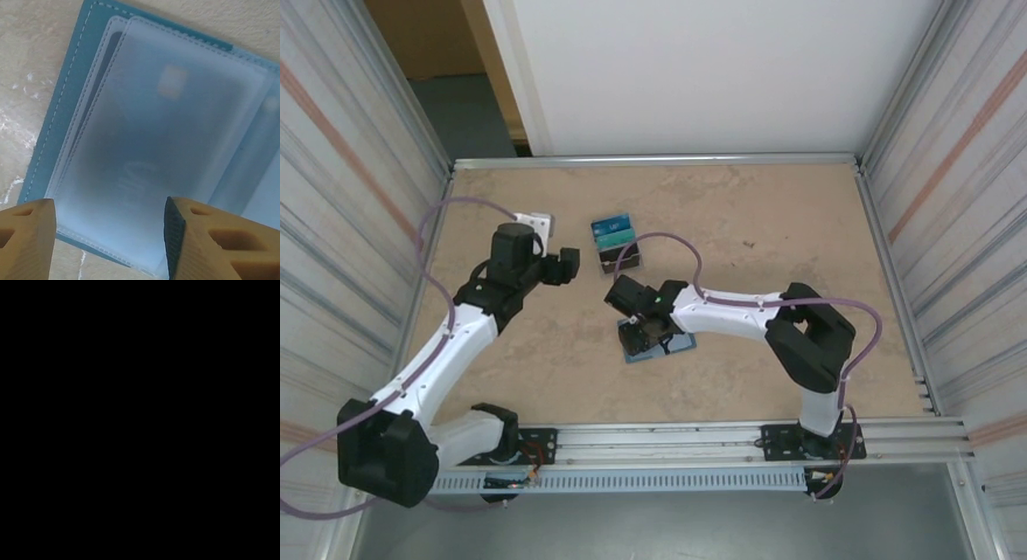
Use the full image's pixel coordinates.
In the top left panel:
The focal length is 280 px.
gripper line-up move for the card holder at (62, 112) ... left by 0.8 in / up by 0.7 in
the card holder at (62, 112) approach depth from the gripper tips ... 1.4 in
